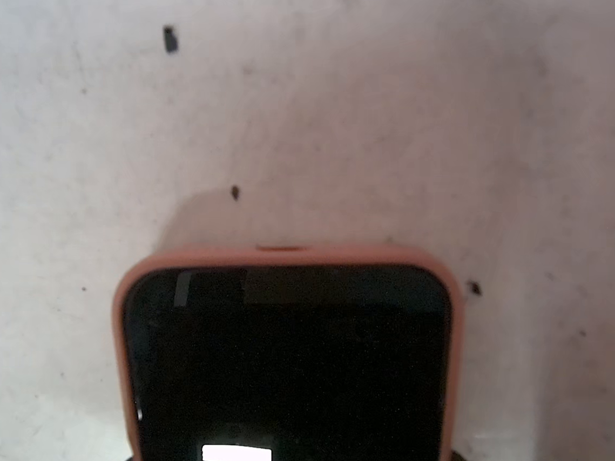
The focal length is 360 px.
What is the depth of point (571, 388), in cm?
8.7
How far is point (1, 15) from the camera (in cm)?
8.0
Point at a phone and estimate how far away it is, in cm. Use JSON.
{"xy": [286, 354], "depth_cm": 7.9}
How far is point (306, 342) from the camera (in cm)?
7.9
